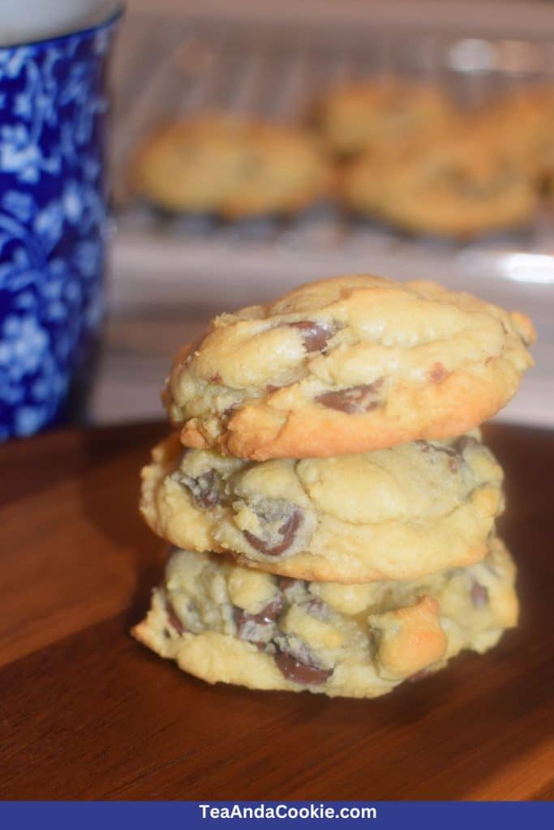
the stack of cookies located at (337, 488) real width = 2.8 inches.
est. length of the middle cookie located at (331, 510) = 2.7 inches.
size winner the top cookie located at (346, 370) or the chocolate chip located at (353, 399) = The top cookie.
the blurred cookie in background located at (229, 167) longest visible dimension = 2.9 inches.
